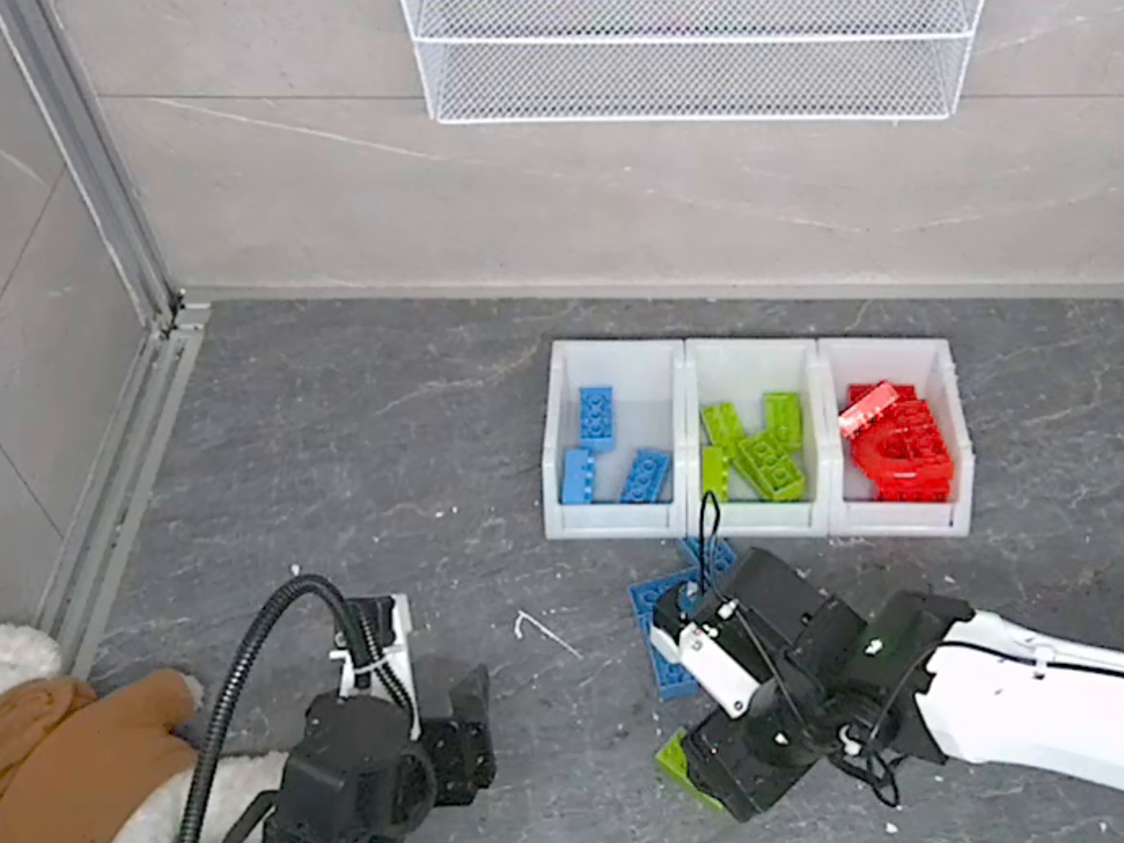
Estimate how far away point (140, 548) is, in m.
1.042
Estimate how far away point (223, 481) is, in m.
1.082
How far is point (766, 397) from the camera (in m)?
1.138
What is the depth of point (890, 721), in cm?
61.7
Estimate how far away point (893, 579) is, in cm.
100.5
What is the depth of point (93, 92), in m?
1.084
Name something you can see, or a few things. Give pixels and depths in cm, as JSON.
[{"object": "white wire mesh basket", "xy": [873, 28], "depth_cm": 90.0}]
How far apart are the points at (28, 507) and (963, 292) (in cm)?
92.1
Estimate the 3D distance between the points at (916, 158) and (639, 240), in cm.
28.9
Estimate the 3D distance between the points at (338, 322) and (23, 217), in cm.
29.6
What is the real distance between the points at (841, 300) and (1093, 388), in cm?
26.5
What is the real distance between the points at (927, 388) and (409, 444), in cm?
49.0
